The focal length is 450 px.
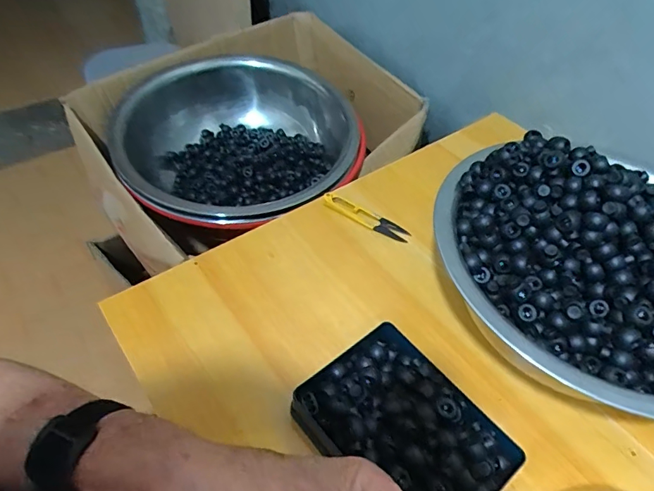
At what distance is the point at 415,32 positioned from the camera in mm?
1106

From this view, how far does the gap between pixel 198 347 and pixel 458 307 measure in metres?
0.245

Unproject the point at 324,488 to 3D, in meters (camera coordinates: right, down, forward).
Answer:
(-0.001, 0.111, 0.207)

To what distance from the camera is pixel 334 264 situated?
1.492 ft

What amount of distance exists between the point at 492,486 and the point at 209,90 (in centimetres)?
66.3

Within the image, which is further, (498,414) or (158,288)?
(158,288)

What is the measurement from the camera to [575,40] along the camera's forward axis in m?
0.545

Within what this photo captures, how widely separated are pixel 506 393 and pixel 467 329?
64mm

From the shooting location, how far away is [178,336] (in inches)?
15.69

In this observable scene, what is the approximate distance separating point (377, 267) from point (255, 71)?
0.435 m

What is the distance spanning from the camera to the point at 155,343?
1.288ft

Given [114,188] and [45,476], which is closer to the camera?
[45,476]

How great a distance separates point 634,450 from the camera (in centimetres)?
36.0

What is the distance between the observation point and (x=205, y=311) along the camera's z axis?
420mm

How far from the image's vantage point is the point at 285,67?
2.340 ft

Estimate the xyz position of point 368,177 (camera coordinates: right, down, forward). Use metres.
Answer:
(0.053, -0.087, 0.575)

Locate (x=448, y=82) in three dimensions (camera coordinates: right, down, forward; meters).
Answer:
(0.200, -0.268, 0.742)

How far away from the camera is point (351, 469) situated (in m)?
0.226

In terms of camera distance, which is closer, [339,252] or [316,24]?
[339,252]

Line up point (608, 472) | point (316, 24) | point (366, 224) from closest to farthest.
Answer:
point (608, 472)
point (366, 224)
point (316, 24)

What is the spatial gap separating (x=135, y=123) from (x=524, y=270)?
0.571m

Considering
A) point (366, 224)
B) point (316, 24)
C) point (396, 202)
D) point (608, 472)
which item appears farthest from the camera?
point (316, 24)
